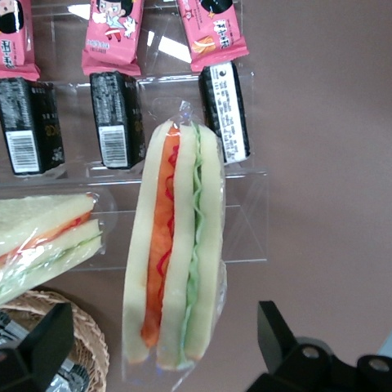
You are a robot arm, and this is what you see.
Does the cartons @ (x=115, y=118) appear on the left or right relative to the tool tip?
Pretty sure it's left.
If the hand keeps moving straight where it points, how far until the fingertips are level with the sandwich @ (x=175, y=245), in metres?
Roughly 0.030 metres ahead of the tips.
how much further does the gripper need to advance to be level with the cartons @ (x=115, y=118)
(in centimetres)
9.5 centimetres from the fingertips.
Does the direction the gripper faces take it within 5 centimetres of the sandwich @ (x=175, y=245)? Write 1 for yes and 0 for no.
1
